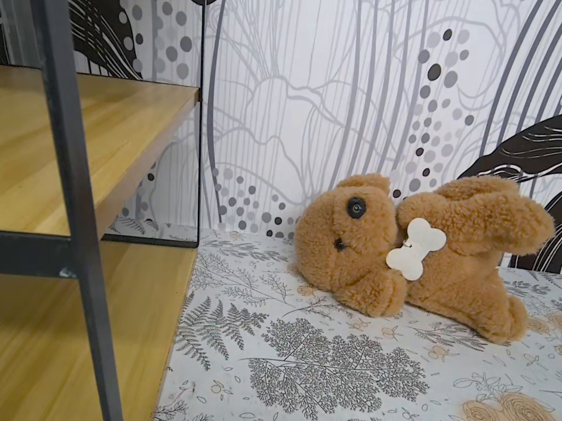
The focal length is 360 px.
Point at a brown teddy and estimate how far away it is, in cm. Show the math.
Location: (351, 227)
Edge pixels: (301, 218), (501, 260)
Span in the image = sqrt((501 - 301)^2 + (260 - 218)^2) = 204 px
Real span: about 20.9 cm
Distance = focal length * real span / span in the image = 360 * 20.9 / 204 = 36.9 cm
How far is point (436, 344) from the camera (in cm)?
34.7
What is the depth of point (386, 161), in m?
0.464
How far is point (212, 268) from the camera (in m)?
0.410
